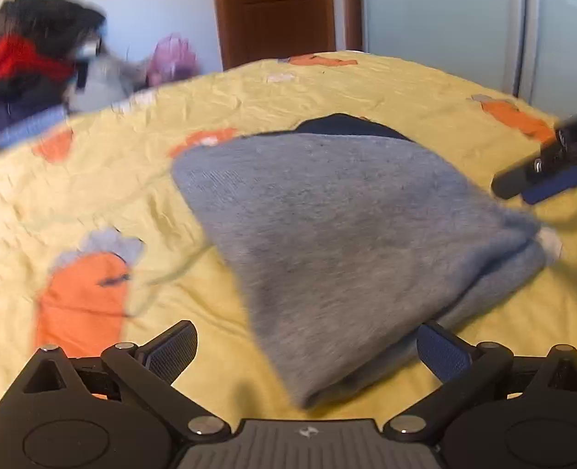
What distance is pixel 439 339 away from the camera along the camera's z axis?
0.366ft

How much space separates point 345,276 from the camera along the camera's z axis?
0.188m

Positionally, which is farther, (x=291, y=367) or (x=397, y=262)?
(x=397, y=262)

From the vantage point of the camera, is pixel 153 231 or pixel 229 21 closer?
pixel 153 231

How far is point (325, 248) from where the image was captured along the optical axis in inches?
7.86

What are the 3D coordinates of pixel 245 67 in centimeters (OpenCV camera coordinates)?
(-10.1, -37.8, 71.7)

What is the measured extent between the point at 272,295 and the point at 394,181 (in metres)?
0.121

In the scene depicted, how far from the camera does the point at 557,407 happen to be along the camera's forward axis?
50 millimetres

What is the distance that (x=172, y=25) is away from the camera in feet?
6.283

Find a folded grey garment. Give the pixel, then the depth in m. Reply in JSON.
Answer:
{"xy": [350, 230], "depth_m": 0.208}

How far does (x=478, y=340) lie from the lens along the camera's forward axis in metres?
0.168

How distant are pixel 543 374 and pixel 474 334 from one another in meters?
0.116

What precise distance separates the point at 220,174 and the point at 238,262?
0.297 ft

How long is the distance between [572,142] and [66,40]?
2047mm

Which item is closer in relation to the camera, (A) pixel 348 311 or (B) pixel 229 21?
(A) pixel 348 311

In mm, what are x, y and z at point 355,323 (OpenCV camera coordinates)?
(33, 44, 165)

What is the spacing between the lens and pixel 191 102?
0.558 metres

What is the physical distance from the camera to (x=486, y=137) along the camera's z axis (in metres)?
0.367

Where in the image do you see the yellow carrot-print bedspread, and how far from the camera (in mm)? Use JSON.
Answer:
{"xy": [83, 193], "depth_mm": 364}
